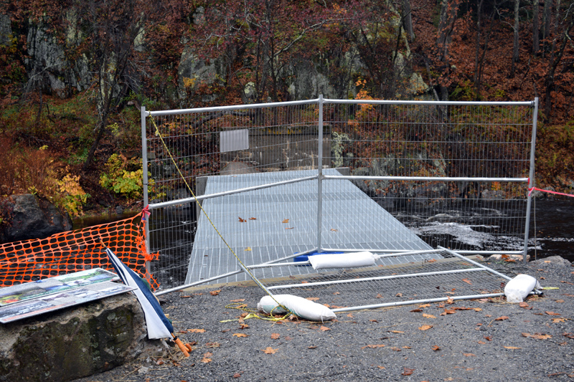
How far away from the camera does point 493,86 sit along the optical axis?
23.2 metres

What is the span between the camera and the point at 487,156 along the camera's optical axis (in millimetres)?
7000

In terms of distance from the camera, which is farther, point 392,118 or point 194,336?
point 392,118

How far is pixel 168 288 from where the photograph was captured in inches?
245

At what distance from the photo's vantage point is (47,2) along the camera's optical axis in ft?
66.5

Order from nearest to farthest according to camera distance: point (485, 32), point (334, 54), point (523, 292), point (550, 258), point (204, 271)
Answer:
point (523, 292) → point (204, 271) → point (550, 258) → point (334, 54) → point (485, 32)

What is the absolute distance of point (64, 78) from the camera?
2055cm

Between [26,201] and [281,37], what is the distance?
35.4ft

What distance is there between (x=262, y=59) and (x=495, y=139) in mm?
13082

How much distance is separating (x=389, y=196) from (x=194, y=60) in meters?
14.0

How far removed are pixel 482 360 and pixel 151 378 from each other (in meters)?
2.71

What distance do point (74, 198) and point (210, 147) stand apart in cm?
1057

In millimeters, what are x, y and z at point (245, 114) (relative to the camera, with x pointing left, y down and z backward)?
(566, -1035, -6344)

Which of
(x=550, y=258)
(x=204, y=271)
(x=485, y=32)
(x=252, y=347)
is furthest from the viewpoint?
(x=485, y=32)

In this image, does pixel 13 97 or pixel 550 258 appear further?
pixel 13 97

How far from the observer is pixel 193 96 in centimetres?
1891

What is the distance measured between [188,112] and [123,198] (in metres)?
11.9

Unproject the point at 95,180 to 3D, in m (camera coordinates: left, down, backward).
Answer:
(6.75, -0.35, -16.55)

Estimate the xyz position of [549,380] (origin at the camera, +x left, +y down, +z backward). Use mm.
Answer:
(-2028, 1467, -3631)

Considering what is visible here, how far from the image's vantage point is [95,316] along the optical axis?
3.66 m

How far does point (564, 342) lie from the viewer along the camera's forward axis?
4.28 metres

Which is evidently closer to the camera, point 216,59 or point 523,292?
point 523,292

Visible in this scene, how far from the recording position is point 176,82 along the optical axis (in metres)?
19.6
